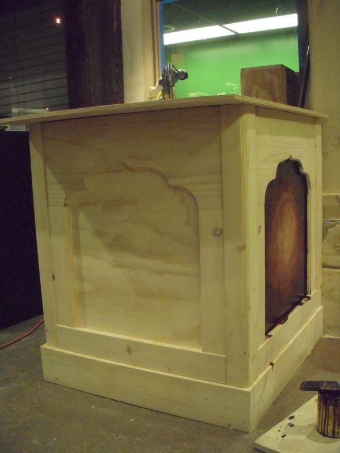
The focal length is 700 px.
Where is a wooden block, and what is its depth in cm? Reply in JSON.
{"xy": [271, 84], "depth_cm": 285.4}
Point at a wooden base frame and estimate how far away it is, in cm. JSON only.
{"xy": [182, 387], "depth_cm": 220.5}
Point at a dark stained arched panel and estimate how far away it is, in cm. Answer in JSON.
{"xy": [285, 242], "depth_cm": 243.8}
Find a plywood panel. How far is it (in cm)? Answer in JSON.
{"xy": [133, 146], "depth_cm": 220.1}
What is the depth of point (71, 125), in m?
2.291
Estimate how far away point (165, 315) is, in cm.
223.8
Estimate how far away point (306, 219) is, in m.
2.618
